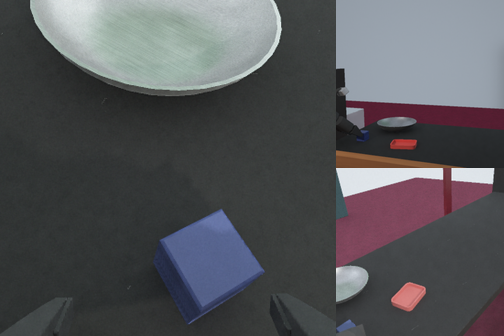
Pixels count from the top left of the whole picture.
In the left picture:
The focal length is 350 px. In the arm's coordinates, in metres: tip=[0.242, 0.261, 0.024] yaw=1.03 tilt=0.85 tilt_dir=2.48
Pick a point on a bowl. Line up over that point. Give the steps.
Bowl: at (155, 16)
Spot straight below the gripper: (166, 313)
Offset right in the image ≈ -0.008 m
Offset up in the image ≈ 0.239 m
Image right, in the arm's axes = (cos(yaw), sin(yaw)) = (cos(1.03), sin(1.03)) = (0.515, 0.857)
Image up, in the arm's axes = (-sin(yaw), cos(yaw)) = (-0.857, 0.515)
Move = offset right × image right + offset up × image up = -0.008 × (0.515, 0.857) + 0.239 × (-0.857, 0.515) = (-0.209, 0.116) m
Target = tip + move = (0.242, 0.261) + (-0.209, 0.116) = (0.033, 0.377) m
Distance to move = √((-0.209)² + 0.116²) = 0.239 m
Lined up before the move (within 0.02 m)? 0.239 ≥ 0.02, so no
